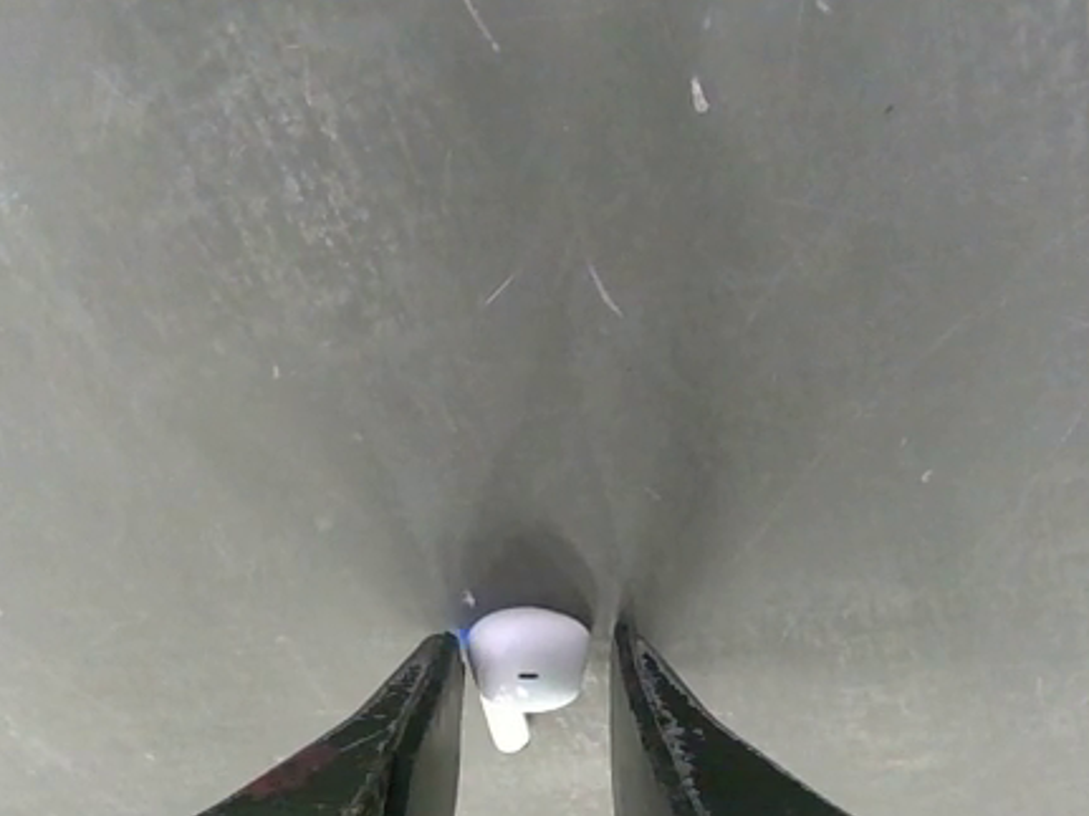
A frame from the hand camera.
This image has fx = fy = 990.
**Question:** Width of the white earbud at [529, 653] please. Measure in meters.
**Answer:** 0.016 m

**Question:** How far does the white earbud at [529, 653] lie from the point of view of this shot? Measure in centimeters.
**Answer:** 14.7 cm

